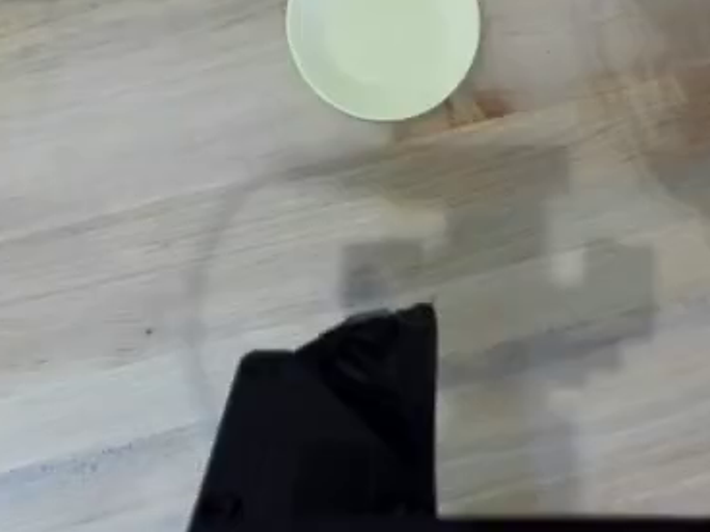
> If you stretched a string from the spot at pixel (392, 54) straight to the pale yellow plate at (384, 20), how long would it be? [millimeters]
21
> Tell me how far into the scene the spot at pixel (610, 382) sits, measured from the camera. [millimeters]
435
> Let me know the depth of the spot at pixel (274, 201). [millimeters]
441
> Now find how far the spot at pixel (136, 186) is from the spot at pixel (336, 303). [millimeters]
141
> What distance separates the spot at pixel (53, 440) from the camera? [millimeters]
462
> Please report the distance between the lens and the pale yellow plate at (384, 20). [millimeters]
425
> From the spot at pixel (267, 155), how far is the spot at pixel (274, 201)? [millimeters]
28
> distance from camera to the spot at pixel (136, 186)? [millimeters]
447
